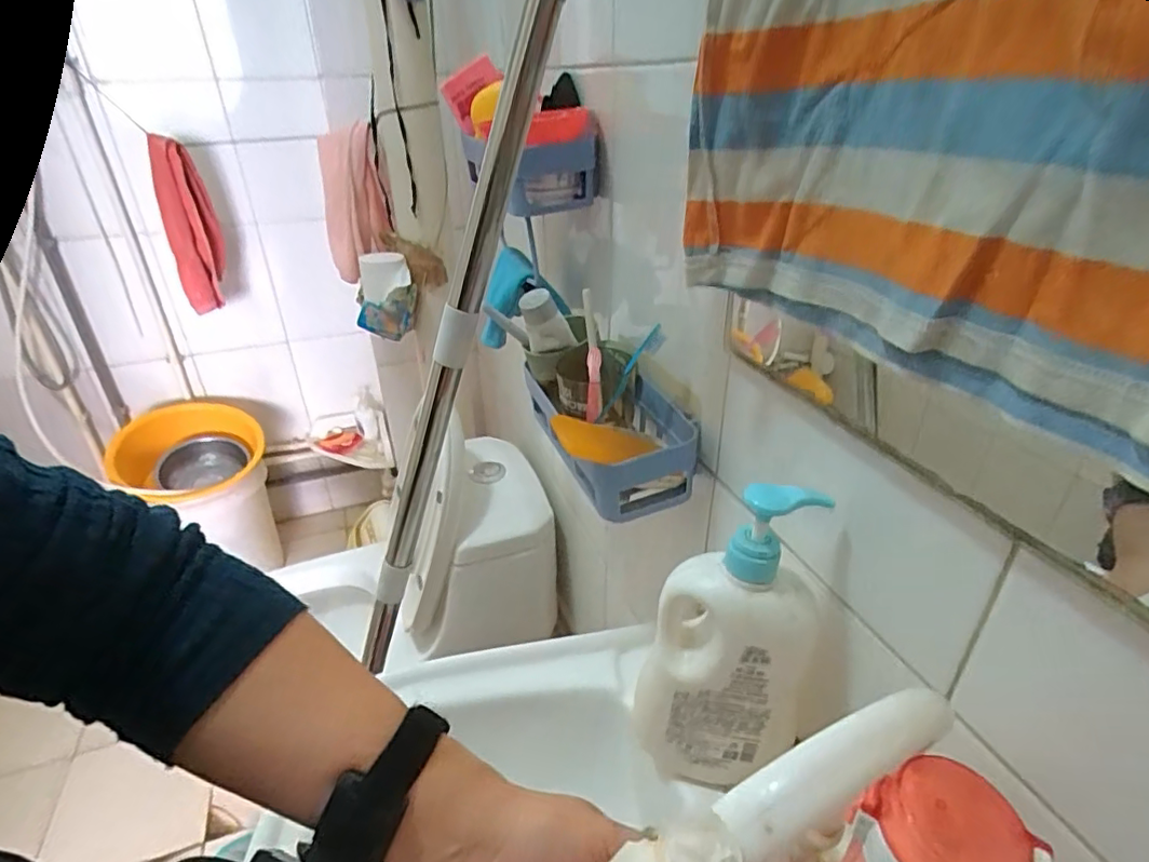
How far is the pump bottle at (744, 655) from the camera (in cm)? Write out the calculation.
Opposite edges: (767, 482), (699, 786)
Physical size ≈ 22.6 cm
Apparent size = √((767 - 699)² + (786 - 482)²) = 312 px
Focal length ≈ 600 px
Depth = focal length × physical size / apparent size = 600 × 22.6 / 312 = 43.5 cm
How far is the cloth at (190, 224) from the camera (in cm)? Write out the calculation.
Opposite edges: (163, 135), (216, 309)
Physical size ≈ 41.7 cm
Apparent size = √((216 - 163)² + (309 - 135)²) = 182 px
Depth = focal length × physical size / apparent size = 600 × 41.7 / 182 = 137.5 cm
